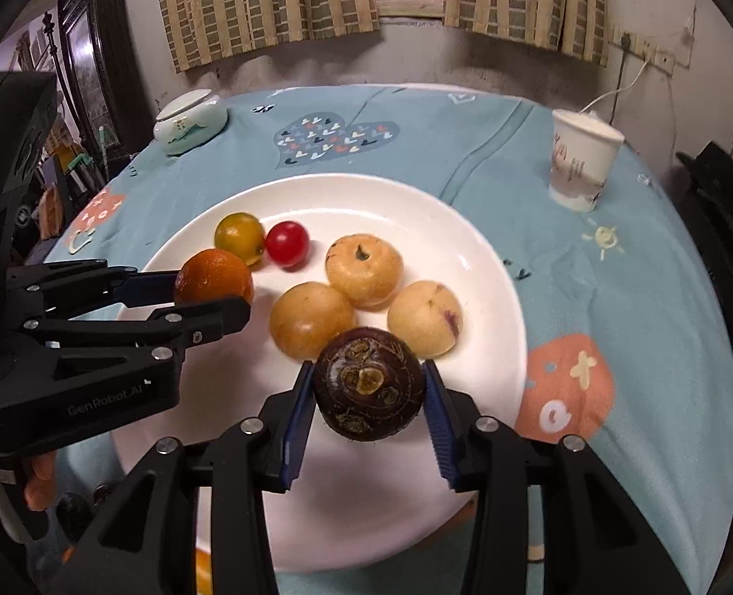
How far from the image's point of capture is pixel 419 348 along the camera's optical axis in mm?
146

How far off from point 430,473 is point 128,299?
0.171 m

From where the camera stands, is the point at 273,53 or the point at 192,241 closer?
the point at 192,241

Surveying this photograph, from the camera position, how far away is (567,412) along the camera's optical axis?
12.7 centimetres

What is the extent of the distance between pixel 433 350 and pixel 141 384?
12.6 cm

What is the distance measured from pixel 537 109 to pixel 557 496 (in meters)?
0.499

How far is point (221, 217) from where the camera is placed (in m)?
0.213

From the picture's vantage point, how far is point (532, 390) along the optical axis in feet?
0.468

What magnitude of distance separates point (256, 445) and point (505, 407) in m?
0.100

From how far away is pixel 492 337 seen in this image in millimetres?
142

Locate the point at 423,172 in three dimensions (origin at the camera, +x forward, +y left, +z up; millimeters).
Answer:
(264, -54, 118)

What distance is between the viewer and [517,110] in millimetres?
342

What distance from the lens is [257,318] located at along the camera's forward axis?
183 millimetres

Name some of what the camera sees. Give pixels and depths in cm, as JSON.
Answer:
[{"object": "dark brown round fruit", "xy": [367, 381], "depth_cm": 10.0}, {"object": "orange", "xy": [214, 279], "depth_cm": 14.0}]

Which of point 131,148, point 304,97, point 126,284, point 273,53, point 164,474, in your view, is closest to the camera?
point 164,474

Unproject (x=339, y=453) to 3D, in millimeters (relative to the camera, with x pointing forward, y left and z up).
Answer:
(133, 13, -76)

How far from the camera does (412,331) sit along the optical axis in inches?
5.73

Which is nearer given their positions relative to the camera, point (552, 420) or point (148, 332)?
point (148, 332)
